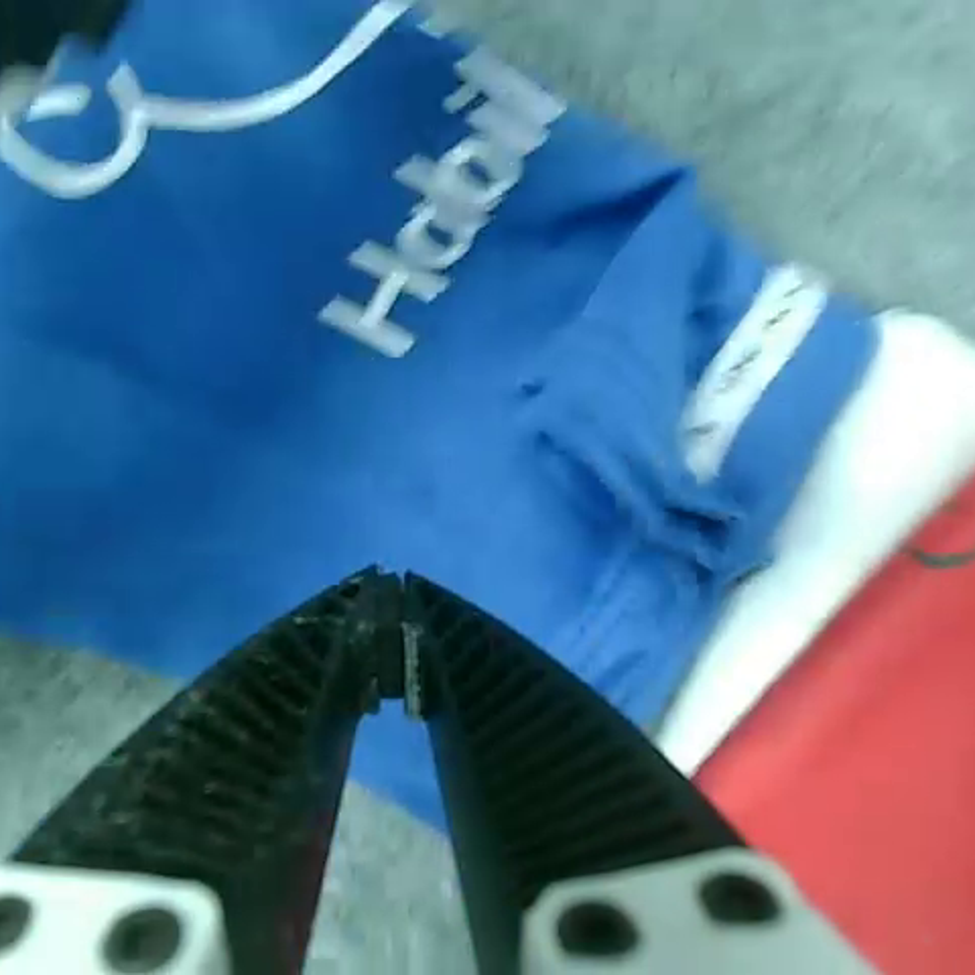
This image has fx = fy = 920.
Question: For the white strip located at (787, 305), is its width over 3cm?
Answer: nope

Question: The blue shirt located at (299, 299) — depth, in cm?
Answer: 19.9cm, roughly.

Question: Determine the length of the white strip located at (787, 305). Answer in cm.
Answer: It measures roughly 4.6cm.

